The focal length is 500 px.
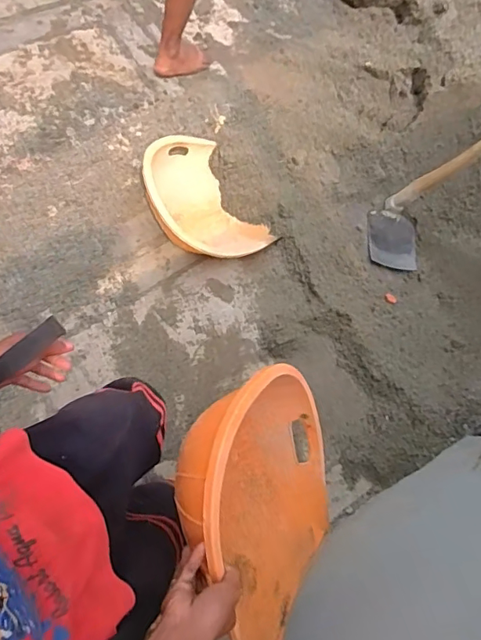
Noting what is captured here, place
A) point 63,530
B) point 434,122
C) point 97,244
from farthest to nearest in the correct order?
point 434,122 → point 97,244 → point 63,530

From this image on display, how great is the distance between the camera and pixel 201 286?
1.46 m

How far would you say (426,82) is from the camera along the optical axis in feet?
5.42

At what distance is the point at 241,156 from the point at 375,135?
1.584 feet

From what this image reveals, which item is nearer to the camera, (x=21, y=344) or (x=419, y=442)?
(x=21, y=344)

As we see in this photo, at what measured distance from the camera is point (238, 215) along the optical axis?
1.54 meters

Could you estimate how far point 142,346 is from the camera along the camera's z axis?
4.515 feet

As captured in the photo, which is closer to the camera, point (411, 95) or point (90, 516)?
point (90, 516)

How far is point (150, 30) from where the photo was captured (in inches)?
68.23

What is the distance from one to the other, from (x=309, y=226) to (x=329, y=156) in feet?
1.11

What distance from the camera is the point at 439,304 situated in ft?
5.15

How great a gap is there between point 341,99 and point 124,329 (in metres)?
1.13

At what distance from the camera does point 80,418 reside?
2.138 feet

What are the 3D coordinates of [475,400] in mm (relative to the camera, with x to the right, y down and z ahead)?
(583, 200, 1289)

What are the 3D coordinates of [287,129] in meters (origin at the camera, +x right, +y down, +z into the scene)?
(0.154, -0.654, 1.712)

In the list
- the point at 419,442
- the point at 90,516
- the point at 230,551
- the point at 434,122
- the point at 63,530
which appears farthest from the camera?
the point at 434,122

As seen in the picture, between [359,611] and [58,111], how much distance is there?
153.3cm

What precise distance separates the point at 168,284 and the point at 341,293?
51.5cm

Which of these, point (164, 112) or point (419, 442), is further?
point (164, 112)

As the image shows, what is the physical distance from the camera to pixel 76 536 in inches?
19.15

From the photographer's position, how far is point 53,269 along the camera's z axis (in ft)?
4.61

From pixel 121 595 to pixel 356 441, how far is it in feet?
3.13

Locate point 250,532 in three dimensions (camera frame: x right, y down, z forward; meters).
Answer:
(0.013, 0.342, 0.808)
